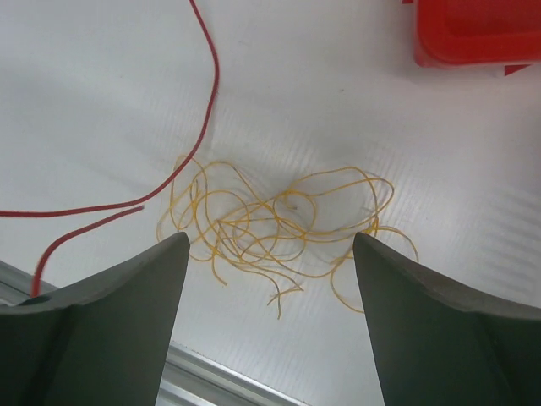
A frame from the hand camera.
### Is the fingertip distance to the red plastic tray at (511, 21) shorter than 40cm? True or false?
True

